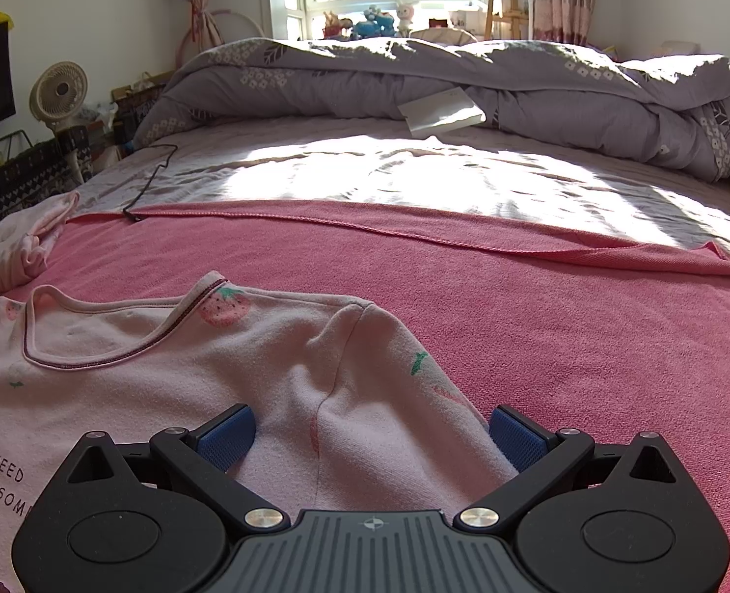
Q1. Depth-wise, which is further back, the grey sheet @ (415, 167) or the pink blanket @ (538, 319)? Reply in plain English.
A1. Out of the grey sheet @ (415, 167) and the pink blanket @ (538, 319), the one further from the camera is the grey sheet.

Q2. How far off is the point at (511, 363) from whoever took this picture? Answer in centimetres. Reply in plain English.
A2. The point at (511, 363) appears at a camera distance of 17.3 centimeters.

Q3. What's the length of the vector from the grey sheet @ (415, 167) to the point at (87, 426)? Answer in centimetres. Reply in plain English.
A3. distance from the grey sheet @ (415, 167) to the point at (87, 426) is roughly 43.7 centimeters

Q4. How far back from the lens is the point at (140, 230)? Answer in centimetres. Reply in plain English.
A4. Seen from the camera, the point at (140, 230) lies at a depth of 33.1 centimeters.

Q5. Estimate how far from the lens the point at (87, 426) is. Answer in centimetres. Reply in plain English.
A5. The point at (87, 426) appears at a camera distance of 13.1 centimeters.

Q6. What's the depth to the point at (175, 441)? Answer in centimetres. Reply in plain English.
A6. The depth at the point at (175, 441) is 7.8 centimeters.

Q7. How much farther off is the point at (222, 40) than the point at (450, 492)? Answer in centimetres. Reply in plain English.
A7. Along the optical axis, the point at (222, 40) lies beyond the point at (450, 492) by 179.0 centimeters.

